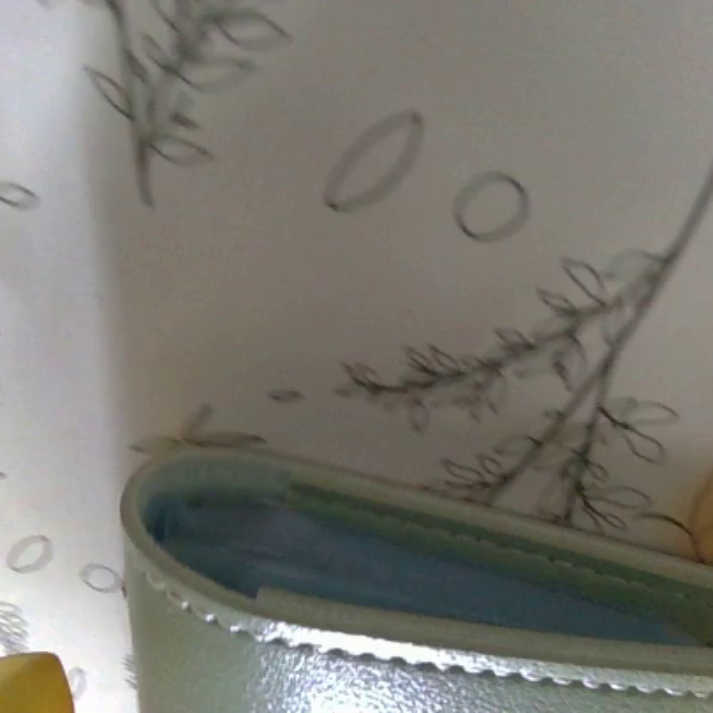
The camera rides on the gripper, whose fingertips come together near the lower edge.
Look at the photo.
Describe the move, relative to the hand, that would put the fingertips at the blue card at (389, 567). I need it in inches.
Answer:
0.0 inches right, then 0.8 inches up, then 0.1 inches back.
